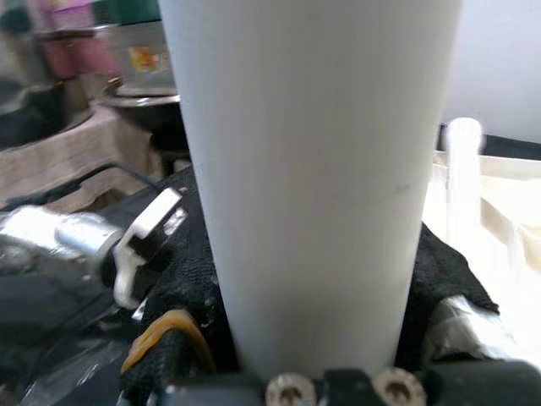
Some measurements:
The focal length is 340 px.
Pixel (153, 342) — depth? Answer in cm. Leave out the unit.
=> 6.1
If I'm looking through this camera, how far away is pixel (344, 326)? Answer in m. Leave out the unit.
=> 0.063
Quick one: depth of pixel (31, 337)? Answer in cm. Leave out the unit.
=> 29.7
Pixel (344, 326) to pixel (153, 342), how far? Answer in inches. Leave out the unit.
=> 1.4
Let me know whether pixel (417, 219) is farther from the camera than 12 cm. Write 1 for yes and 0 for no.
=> 0
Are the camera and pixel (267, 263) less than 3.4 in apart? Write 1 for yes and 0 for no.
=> 1
